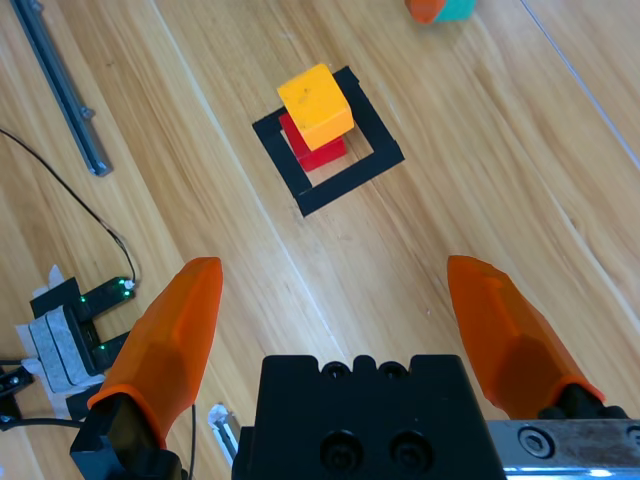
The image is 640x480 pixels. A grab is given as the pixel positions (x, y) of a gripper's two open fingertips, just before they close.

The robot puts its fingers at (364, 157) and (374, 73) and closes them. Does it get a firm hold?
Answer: No

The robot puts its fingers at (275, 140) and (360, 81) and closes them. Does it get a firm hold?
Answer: Yes

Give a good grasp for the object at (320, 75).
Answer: [[286, 136], [355, 96]]

